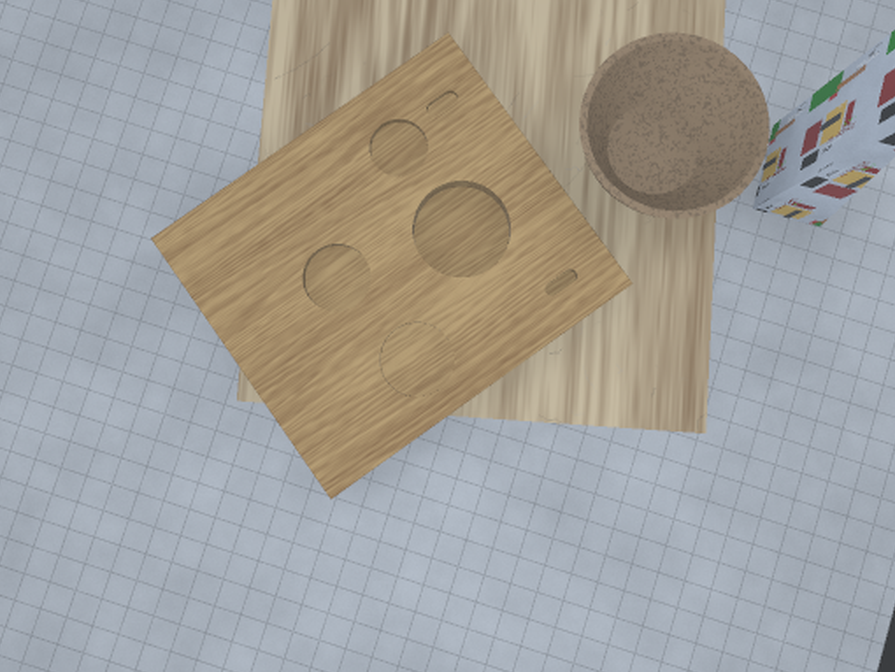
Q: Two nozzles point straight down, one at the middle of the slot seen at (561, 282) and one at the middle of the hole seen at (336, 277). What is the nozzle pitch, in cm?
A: 12.3
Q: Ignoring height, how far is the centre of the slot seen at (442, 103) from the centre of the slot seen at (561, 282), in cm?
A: 12.0
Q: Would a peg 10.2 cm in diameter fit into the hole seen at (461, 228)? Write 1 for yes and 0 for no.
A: 0
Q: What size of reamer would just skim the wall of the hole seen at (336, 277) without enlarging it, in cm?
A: 3.8
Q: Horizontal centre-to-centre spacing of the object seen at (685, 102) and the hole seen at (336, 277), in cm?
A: 19.2
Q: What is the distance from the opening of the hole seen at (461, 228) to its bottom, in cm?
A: 1.2
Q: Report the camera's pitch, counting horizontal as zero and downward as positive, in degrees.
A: 87
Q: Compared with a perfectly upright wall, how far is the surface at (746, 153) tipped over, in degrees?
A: 22
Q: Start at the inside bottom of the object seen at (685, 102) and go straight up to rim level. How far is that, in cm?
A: 3.5
